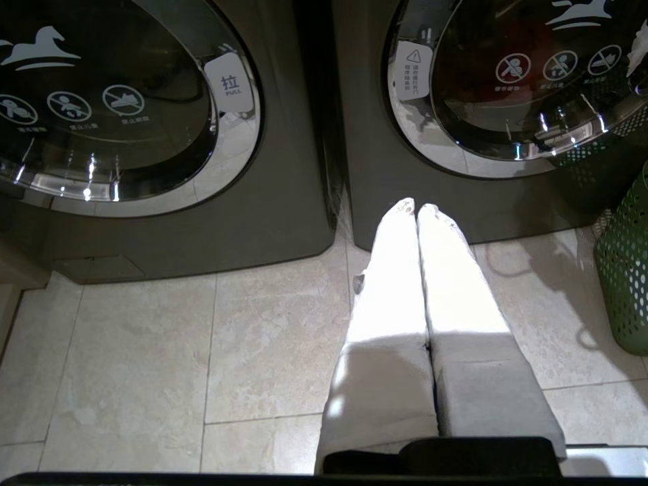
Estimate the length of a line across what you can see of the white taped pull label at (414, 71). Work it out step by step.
Actual size ≈ 5.1 cm
Opposite edges: (394, 70), (428, 73)
Size in the image = √((428 - 394)² + (73 - 70)²) = 34 px
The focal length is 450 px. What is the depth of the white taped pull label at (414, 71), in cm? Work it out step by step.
Distance from the camera = focal length × actual size / size in the image = 450 × 5.1 / 34 = 67.5 cm
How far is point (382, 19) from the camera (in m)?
0.59
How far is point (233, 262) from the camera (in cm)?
109.6
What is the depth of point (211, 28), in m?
0.57
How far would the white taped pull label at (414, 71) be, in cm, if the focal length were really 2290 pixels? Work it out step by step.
Distance from the camera = focal length × actual size / size in the image = 2290 × 5.1 / 34 = 343.5 cm
